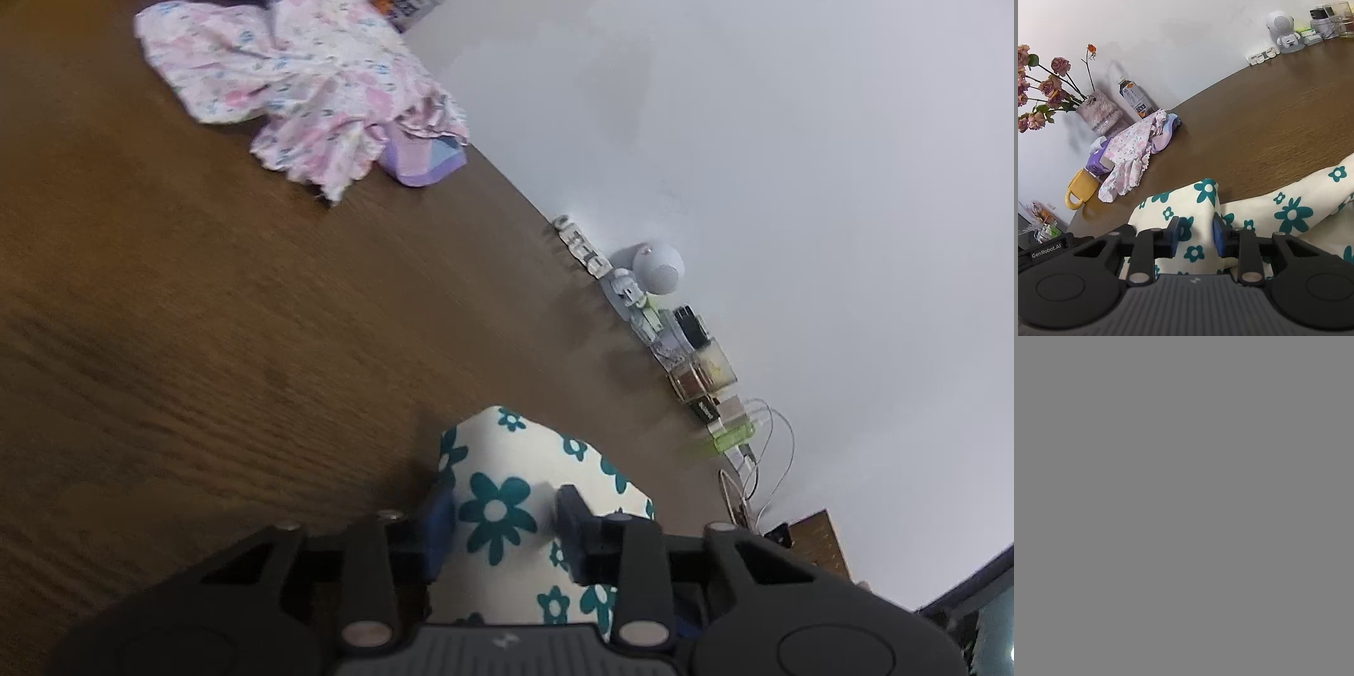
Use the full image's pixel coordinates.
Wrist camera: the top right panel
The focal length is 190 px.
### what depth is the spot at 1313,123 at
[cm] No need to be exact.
Its depth is about 20 centimeters.

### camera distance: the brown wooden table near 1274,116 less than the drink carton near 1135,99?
Yes.

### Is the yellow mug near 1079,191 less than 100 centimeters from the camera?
Yes.

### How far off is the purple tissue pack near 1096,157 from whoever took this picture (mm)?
596 millimeters or so.

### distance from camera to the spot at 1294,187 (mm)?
It's 143 millimeters away.

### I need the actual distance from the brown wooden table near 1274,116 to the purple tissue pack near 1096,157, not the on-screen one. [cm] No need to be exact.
About 55 centimeters.

